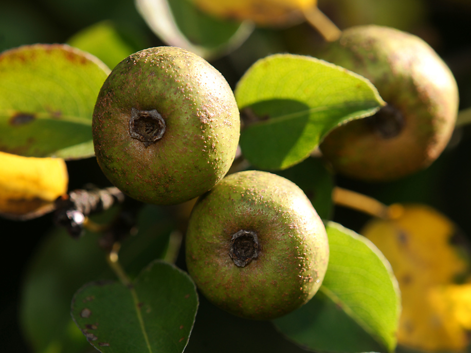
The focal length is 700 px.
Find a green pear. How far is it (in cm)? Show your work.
Pixel: (165, 126)
Endpoints: (162, 204), (168, 47)
Size in the image = √((168 − 162)² + (204 − 47)²) = 157 px
True size ≈ 3.2 cm
Depth = focal length × true size ÷ size in the image = 700 × 3.2 ÷ 157 = 14.3 cm
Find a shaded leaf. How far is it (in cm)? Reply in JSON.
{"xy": [30, 101], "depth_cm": 17.4}
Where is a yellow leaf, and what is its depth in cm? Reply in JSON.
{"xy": [11, 182], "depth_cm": 17.8}
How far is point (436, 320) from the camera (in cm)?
21.0
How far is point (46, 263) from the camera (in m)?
0.233
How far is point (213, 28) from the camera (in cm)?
23.6
